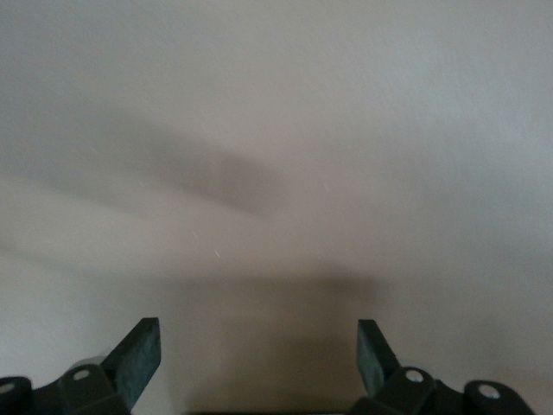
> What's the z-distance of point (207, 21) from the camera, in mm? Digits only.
218
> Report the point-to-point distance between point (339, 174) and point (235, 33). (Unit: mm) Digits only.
124
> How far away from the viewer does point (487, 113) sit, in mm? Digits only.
243
